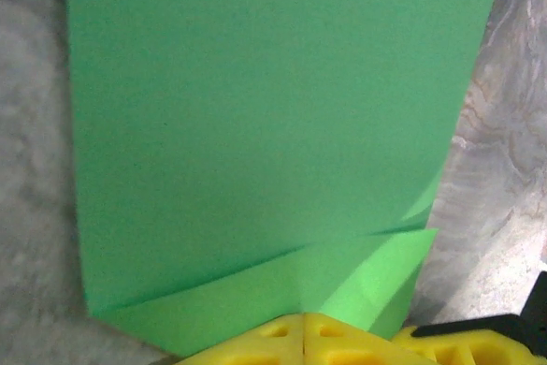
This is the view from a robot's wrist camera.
Operator: Shift the hand to face the green sheet at 266,115: how much over and up or down in cm?
Robot: Shift it 0.7 cm to the left and 5.6 cm up.
